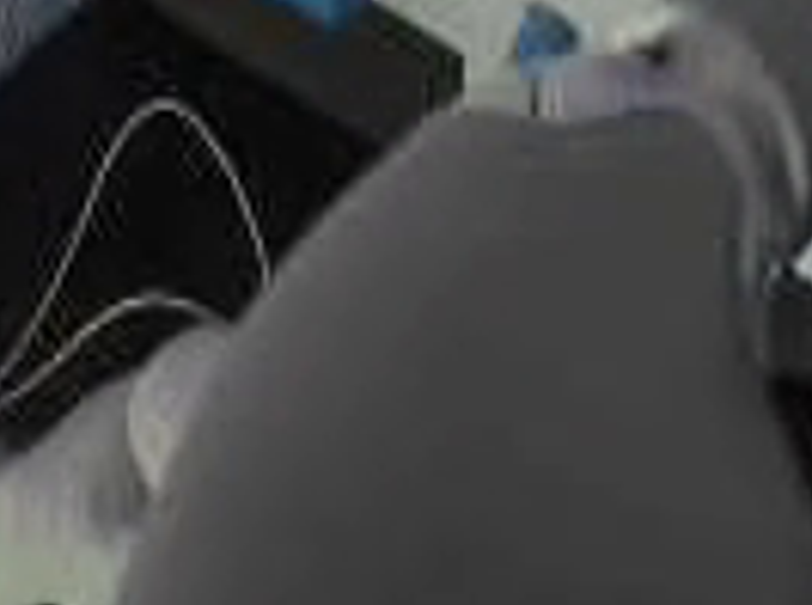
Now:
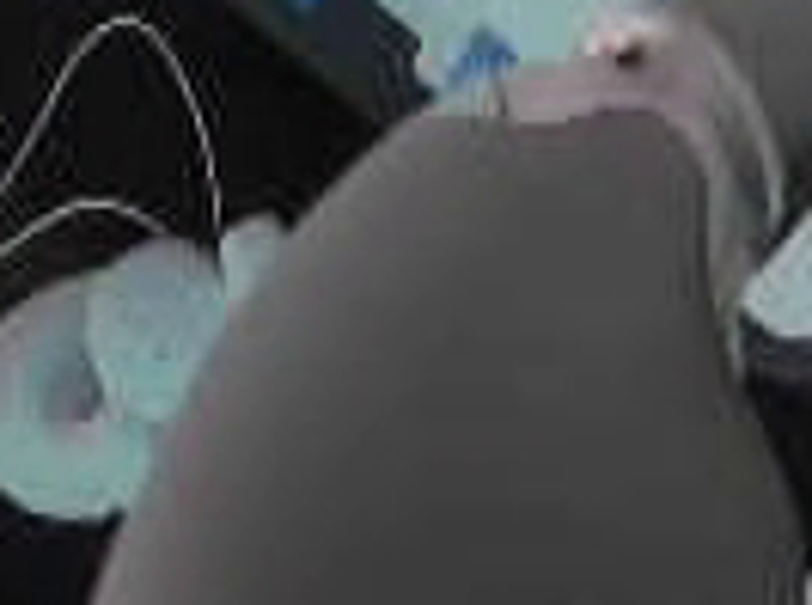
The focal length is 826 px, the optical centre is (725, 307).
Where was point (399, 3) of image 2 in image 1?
[436, 14]
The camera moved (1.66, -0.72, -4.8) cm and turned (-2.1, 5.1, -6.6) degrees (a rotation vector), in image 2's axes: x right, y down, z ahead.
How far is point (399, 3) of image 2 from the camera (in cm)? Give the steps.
Match in image 1: (436, 14)
Lens distortion: too large to triangulate
Depth ≈ 32.8 cm
